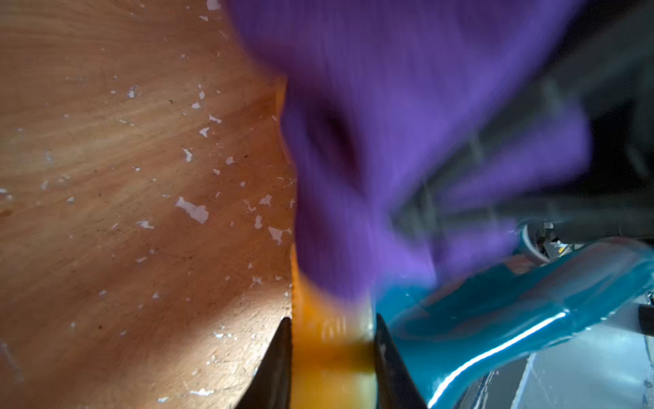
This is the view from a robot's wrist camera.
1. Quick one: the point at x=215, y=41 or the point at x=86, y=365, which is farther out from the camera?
point at x=215, y=41
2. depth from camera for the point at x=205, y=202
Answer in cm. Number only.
14
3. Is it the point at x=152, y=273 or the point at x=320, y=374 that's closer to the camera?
point at x=320, y=374
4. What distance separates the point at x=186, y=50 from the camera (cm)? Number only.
15
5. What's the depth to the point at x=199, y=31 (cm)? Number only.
15
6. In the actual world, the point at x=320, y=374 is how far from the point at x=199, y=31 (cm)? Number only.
20
